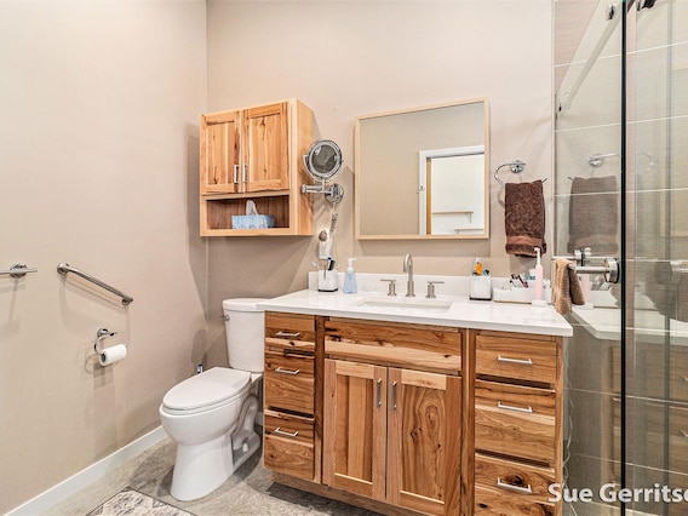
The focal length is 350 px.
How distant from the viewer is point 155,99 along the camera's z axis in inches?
78.9

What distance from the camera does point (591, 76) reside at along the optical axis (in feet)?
4.24

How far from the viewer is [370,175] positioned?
198 cm

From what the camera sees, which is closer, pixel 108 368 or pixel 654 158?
pixel 654 158

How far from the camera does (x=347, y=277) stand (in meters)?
1.94

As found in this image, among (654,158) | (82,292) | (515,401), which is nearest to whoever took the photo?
(654,158)

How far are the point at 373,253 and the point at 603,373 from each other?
3.76 ft

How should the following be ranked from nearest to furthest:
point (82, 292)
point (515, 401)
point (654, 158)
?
point (654, 158), point (515, 401), point (82, 292)

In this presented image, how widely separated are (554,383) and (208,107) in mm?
2513

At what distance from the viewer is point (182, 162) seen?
2.20 metres

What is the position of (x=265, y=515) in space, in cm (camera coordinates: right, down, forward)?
(-34, 111, 151)

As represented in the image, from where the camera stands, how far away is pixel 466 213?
1.79m

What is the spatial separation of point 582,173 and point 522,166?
0.36 m

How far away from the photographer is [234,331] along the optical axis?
6.67ft

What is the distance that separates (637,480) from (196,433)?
1.57m

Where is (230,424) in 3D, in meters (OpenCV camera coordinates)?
(-0.56, 0.82, 1.71)

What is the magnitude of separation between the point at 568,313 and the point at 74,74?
2.34 m

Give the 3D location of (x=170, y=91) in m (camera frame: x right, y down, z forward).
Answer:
(-1.06, -1.01, 2.10)

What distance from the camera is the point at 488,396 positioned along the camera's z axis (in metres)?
1.24

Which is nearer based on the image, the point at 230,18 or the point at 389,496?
the point at 389,496

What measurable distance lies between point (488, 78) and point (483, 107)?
16 centimetres

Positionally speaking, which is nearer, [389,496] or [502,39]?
[389,496]

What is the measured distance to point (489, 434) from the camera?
1.23m
